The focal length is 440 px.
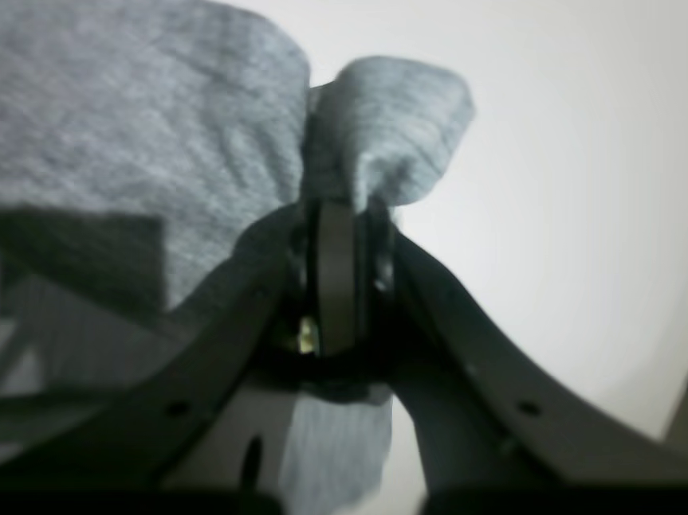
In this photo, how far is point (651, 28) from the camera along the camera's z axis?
0.271 metres

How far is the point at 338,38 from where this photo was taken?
0.655ft

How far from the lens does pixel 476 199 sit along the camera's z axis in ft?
0.802

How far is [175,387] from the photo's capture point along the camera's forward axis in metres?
0.064

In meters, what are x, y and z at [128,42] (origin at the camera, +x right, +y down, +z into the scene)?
(-0.070, -0.071, 0.149)

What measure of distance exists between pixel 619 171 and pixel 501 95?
0.117 meters

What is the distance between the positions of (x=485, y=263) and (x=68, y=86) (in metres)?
0.213

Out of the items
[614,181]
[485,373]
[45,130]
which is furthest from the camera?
[614,181]

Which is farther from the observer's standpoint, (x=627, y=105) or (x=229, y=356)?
(x=627, y=105)

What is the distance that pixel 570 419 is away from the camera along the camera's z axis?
0.055m

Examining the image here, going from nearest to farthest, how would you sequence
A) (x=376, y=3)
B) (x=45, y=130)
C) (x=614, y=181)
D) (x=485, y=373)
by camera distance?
(x=485, y=373) < (x=45, y=130) < (x=376, y=3) < (x=614, y=181)

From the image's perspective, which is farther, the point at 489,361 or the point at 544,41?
the point at 544,41

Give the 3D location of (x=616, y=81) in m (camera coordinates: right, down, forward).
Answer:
(0.177, -0.115, 0.268)

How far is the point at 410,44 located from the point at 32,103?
158 millimetres

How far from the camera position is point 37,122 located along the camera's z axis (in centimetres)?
14.3

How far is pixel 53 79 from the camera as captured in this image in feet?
0.474

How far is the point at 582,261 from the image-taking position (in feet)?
0.951

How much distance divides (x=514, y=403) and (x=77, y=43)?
165mm

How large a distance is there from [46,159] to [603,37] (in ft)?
0.976

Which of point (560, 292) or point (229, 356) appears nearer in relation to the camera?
point (229, 356)

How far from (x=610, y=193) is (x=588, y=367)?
129 millimetres

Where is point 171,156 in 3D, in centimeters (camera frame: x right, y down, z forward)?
(-5.3, -3.2, 14.1)

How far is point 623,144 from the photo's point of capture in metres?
0.282
